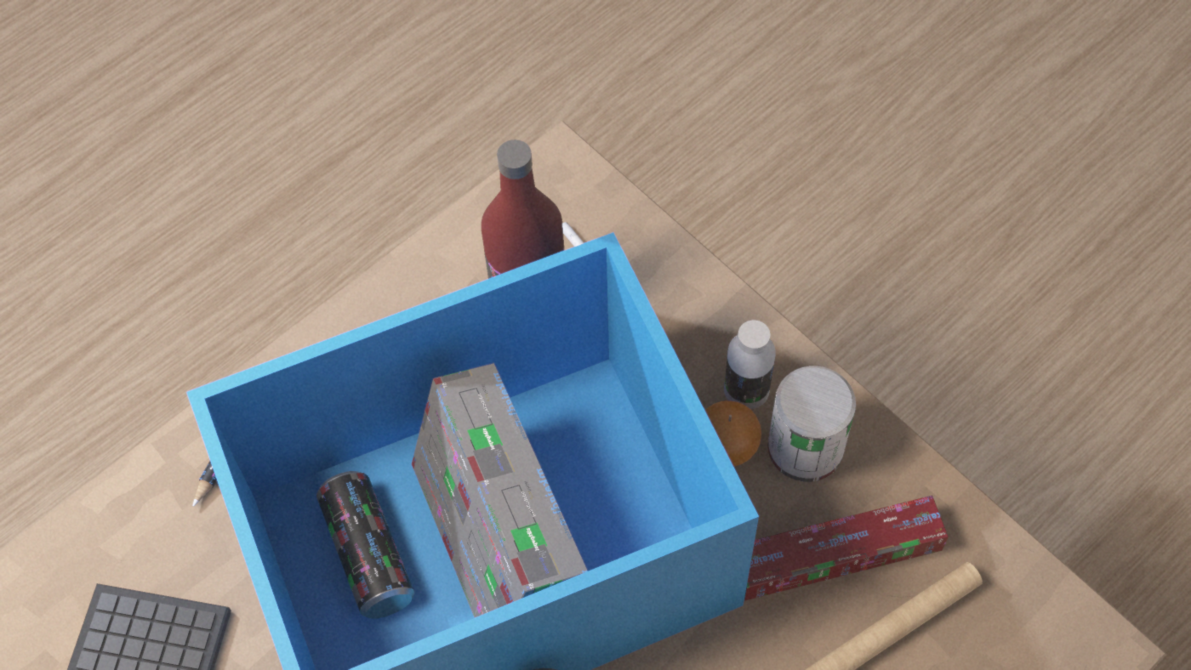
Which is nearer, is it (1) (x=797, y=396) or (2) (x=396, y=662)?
(2) (x=396, y=662)

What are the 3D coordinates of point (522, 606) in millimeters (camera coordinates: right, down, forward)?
(-58, 218, 1351)

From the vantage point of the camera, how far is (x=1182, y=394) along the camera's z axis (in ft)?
8.87

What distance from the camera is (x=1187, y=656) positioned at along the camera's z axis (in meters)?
2.50

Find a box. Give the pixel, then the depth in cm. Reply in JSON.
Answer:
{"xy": [490, 493], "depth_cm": 145.4}

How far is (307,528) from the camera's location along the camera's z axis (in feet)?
5.31

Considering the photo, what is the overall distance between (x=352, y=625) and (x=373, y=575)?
65 millimetres

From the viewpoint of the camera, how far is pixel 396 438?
5.427 ft

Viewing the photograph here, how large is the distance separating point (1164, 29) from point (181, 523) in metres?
2.15

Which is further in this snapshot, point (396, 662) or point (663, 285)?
point (663, 285)

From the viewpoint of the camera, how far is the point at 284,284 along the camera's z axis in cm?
283.2

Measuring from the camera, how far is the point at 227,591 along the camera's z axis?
1.59 metres

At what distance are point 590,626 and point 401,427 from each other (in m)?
0.31

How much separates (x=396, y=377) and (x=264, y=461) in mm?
154

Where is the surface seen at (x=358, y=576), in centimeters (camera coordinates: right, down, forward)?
(-21.7, 22.1, 154.5)

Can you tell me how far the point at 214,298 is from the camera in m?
2.82

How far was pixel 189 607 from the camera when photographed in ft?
5.16

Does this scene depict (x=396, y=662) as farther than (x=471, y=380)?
No
